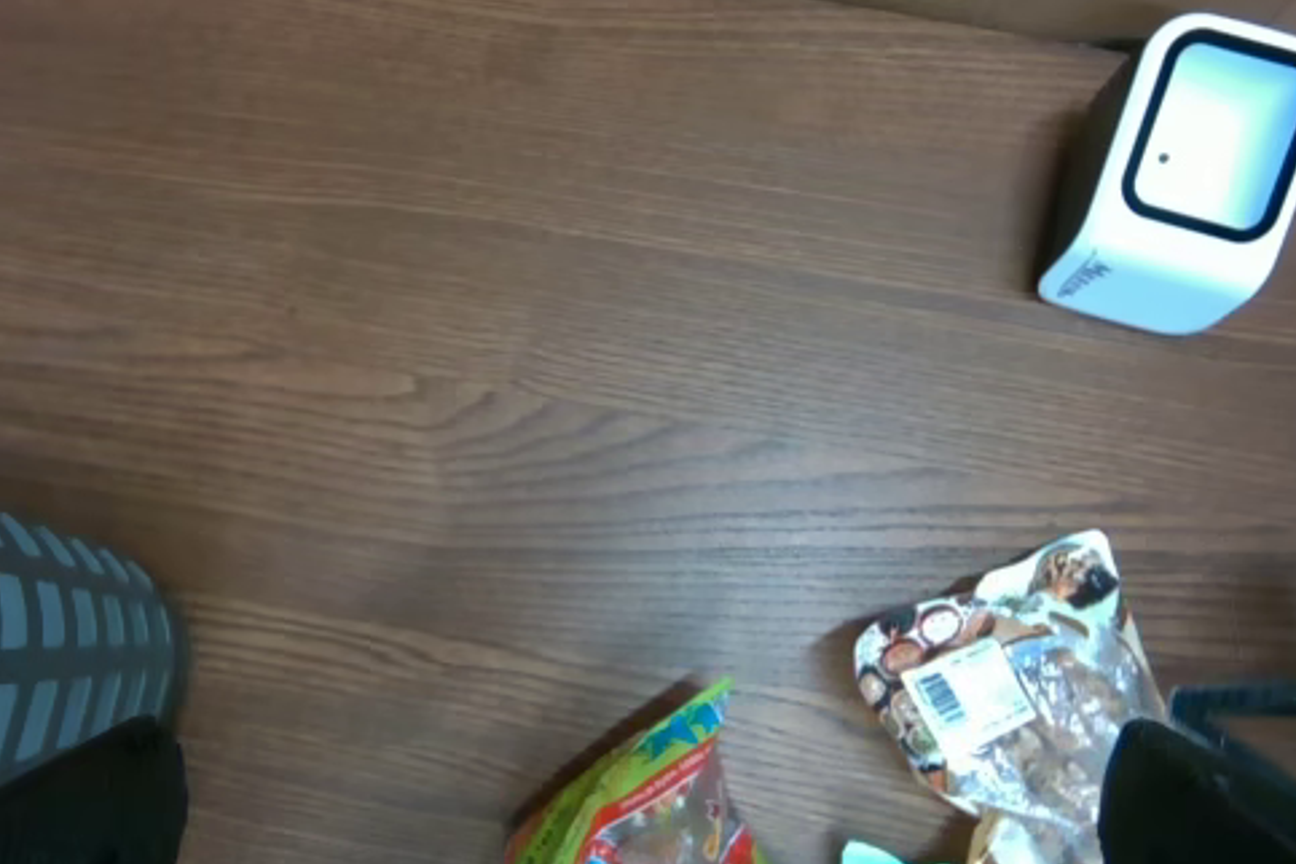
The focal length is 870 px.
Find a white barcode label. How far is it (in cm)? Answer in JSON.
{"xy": [969, 698], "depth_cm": 38.5}
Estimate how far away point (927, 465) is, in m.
0.440
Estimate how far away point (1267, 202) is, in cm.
39.6
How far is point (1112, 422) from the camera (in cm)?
44.7
